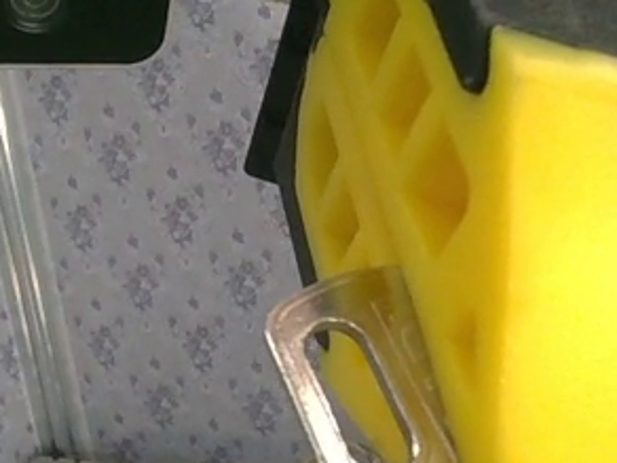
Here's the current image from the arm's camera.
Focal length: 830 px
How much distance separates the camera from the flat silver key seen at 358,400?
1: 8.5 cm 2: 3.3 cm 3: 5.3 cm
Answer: 1: 8.5 cm
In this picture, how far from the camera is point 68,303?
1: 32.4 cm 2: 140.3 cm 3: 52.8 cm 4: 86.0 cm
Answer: 4: 86.0 cm
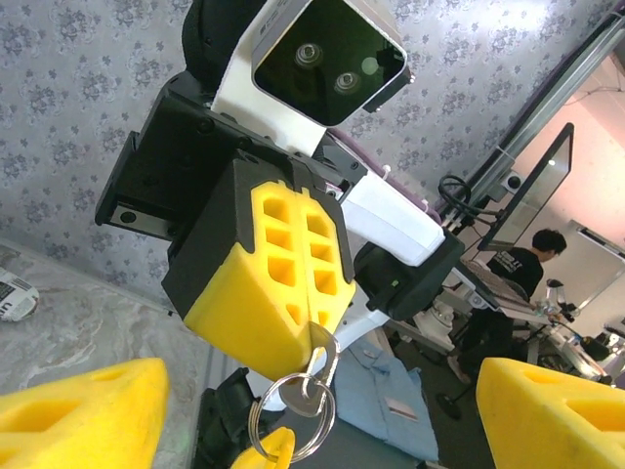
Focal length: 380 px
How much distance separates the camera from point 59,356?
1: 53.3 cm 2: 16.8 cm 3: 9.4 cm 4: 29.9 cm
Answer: 1: 53.3 cm
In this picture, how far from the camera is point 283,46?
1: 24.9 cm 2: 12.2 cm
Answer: 2: 12.2 cm
